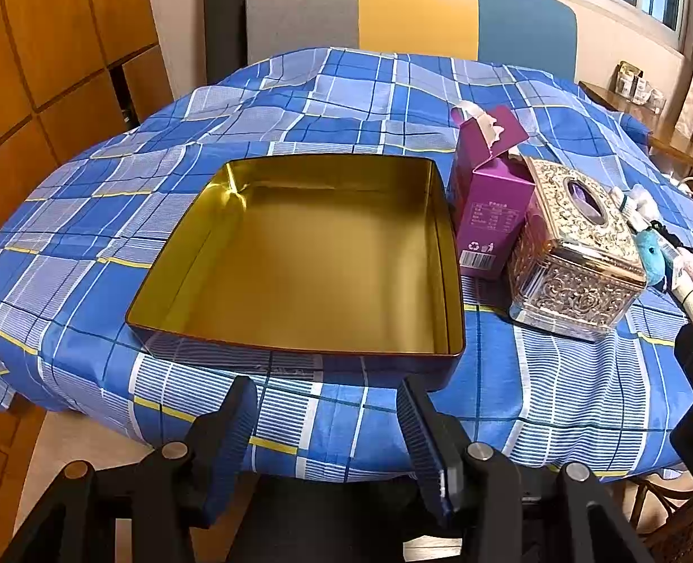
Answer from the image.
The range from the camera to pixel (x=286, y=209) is 42.9 centimeters.
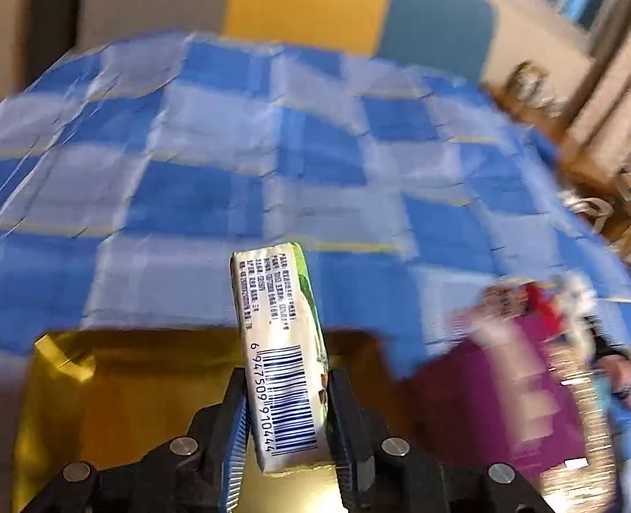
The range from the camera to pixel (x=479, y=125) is 65.4 centimeters.
